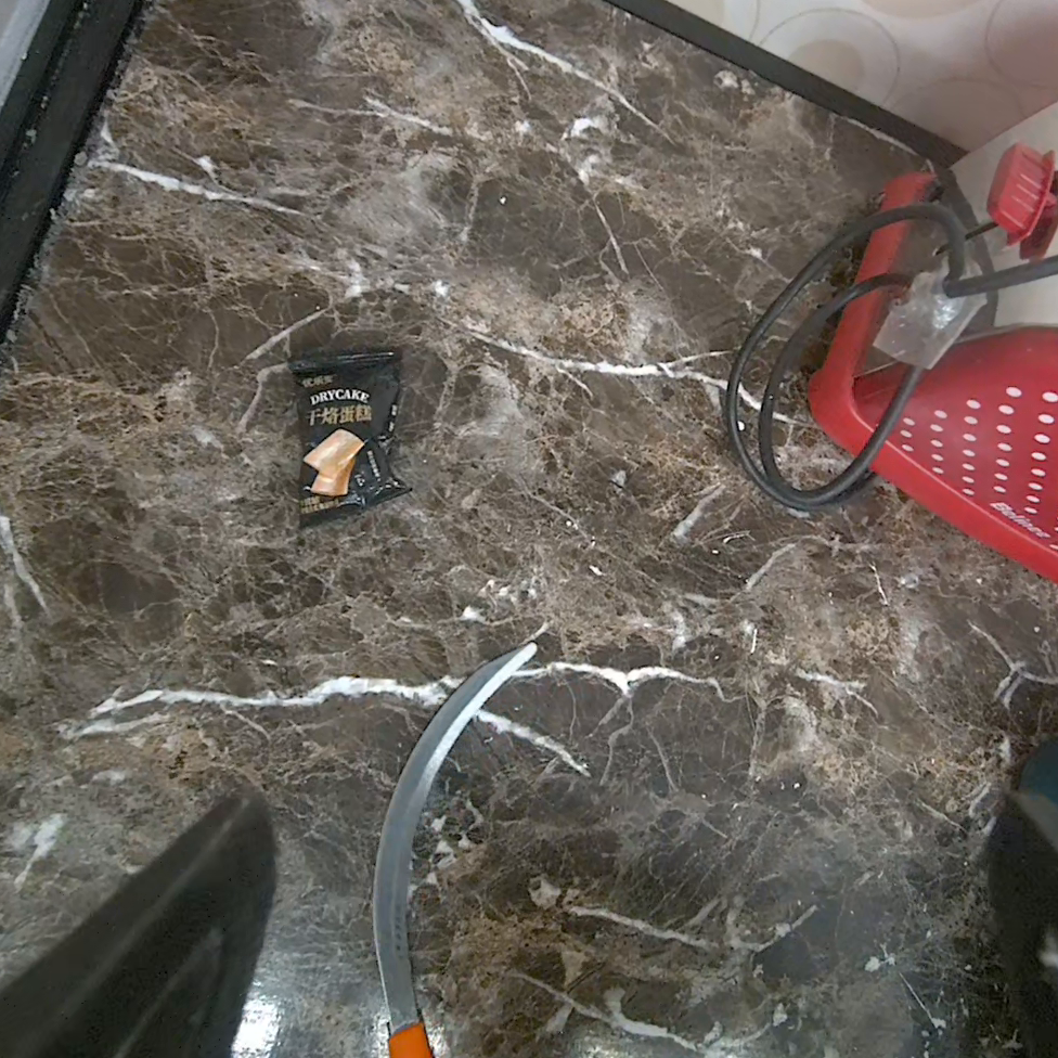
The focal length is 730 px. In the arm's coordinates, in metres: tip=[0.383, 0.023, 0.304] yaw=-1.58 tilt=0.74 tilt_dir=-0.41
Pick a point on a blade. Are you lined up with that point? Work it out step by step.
Blade: at (395, 855)
Where the gripper would land if it went straight down: (439, 650)
Gap right in the picture ≈ -0.016 m
Gap up in the picture ≈ -0.086 m
Picture right, in the arm's axes = (cos(yaw), sin(yaw)) = (cos(-1.58), sin(-1.58)) = (-0.009, -1.000)
Picture up, in the arm's axes = (-sin(yaw), cos(yaw)) = (1.000, -0.009)
Move = gap right × picture right + gap up × picture up = -0.016 × (-0.009, -1.000) + (-0.086) × (1.000, -0.009) = (-0.086, 0.017) m
Goal = tip + move = (0.383, 0.023) + (-0.086, 0.017) = (0.297, 0.040) m
Length of the move = √((-0.086)² + 0.017²) = 0.088 m
Lined up (within 0.02 m)? 0.088 ≥ 0.02, so no
